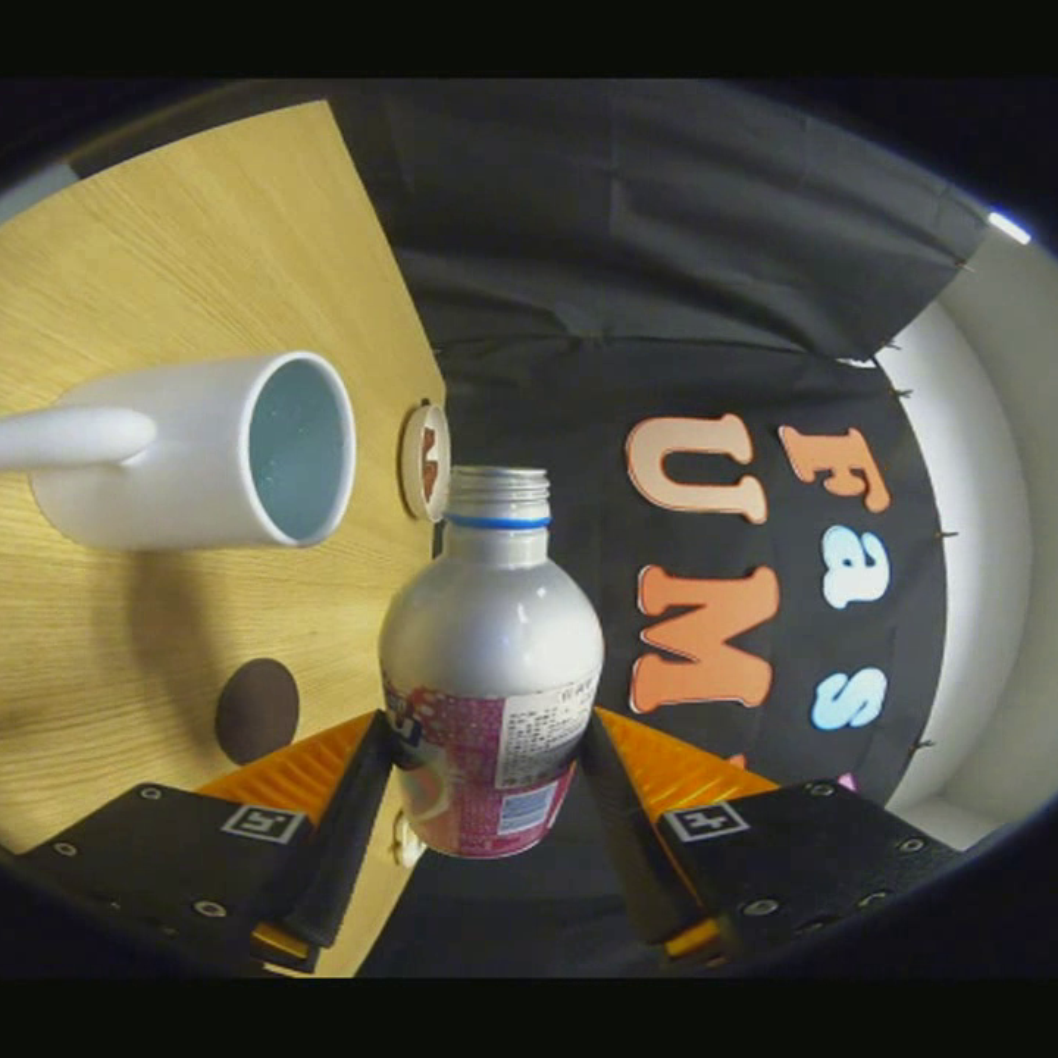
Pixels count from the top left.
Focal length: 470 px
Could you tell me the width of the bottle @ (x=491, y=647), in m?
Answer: 0.06 metres
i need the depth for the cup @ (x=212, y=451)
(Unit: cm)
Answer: 9 centimetres
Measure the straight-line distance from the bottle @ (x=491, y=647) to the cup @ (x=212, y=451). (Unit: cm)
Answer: 8 centimetres
